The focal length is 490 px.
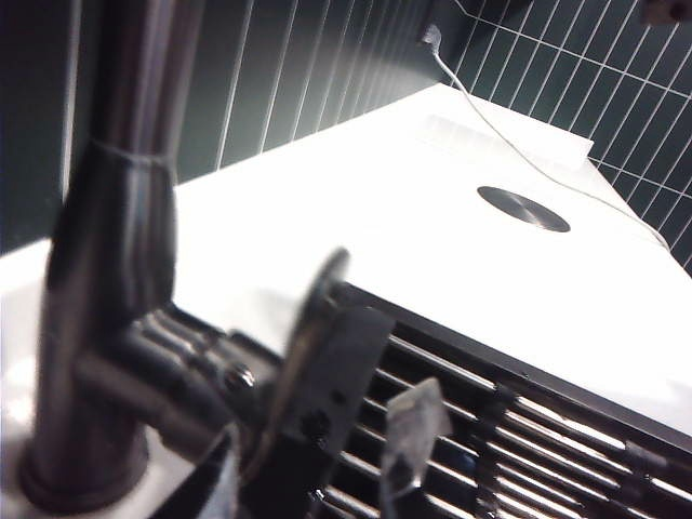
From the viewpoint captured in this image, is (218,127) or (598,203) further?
(598,203)

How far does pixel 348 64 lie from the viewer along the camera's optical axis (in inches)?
23.41

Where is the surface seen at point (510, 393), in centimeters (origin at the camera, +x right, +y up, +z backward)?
(11.6, -9.8, -36.6)

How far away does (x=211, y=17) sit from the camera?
29.2 cm

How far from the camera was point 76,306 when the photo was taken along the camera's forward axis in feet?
0.496

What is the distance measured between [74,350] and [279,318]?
0.618 ft

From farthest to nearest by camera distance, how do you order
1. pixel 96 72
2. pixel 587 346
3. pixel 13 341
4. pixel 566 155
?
pixel 566 155 → pixel 587 346 → pixel 13 341 → pixel 96 72

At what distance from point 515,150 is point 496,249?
800mm

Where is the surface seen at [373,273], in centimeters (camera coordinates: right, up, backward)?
(1.7, -1.1, -45.3)

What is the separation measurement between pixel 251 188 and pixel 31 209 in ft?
0.732

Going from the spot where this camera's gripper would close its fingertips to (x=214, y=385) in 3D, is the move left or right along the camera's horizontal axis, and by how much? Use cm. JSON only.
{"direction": "left", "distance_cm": 3.4}

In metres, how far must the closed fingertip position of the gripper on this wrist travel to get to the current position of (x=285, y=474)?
0.146

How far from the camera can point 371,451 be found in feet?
1.163

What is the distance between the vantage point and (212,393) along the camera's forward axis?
150 millimetres

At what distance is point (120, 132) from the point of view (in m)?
0.134

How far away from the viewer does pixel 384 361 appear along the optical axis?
381 mm

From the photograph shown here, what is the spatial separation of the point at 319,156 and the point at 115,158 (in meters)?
0.479

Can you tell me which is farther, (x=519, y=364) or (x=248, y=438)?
(x=519, y=364)

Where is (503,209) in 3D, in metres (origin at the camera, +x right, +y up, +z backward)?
(0.239, 0.083, -0.795)

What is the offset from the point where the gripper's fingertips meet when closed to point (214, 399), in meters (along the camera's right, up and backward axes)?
(-0.033, -0.004, -0.054)

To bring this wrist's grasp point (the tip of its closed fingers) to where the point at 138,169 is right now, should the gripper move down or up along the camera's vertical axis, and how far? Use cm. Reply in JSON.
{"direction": "up", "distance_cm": 6.4}

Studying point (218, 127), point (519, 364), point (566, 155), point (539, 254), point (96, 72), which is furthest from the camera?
point (566, 155)

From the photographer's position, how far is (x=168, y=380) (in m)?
0.152

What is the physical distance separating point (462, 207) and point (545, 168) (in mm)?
635

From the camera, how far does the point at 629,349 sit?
19.48 inches

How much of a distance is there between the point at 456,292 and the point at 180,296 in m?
0.263

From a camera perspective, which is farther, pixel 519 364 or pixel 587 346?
pixel 587 346
